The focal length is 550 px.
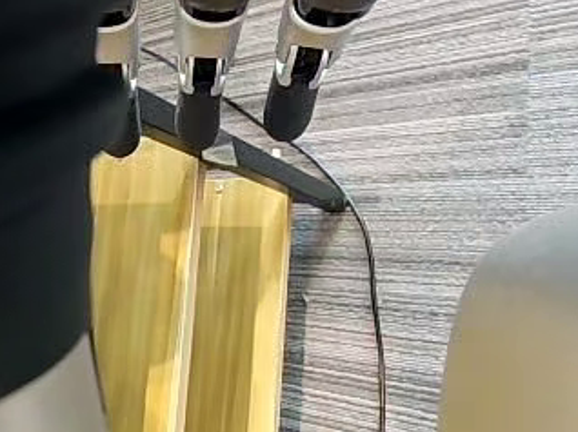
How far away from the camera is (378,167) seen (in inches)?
24.73

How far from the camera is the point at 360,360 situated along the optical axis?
614 mm

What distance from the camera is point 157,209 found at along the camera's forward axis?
1.403 feet

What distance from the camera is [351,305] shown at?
0.624 metres

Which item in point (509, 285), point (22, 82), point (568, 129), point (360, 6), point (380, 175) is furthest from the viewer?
point (380, 175)

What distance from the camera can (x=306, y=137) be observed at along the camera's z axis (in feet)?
2.204

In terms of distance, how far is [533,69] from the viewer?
1.884 ft

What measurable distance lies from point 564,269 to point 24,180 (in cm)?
11.7

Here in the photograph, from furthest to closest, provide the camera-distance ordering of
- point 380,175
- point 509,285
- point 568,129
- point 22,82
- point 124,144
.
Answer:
point 380,175 > point 568,129 > point 124,144 > point 509,285 > point 22,82

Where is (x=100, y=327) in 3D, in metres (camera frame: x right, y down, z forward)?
(-0.154, 0.094, 0.432)

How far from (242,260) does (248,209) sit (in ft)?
0.173

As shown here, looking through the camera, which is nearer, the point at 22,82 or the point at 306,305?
the point at 22,82

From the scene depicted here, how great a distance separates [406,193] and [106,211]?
32.4cm

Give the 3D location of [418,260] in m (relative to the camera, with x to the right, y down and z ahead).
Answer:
(0.129, 0.046, 0.600)

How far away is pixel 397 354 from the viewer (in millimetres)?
599

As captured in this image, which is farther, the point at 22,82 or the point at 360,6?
the point at 360,6

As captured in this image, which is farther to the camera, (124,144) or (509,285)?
(124,144)

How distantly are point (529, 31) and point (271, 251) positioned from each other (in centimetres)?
32.7

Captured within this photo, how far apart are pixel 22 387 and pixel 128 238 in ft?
1.293

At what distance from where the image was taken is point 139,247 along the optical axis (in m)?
0.432

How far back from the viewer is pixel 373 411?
1.973ft

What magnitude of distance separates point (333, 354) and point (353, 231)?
0.451 feet

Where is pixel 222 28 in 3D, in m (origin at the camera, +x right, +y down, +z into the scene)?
(-0.014, -0.041, 0.117)
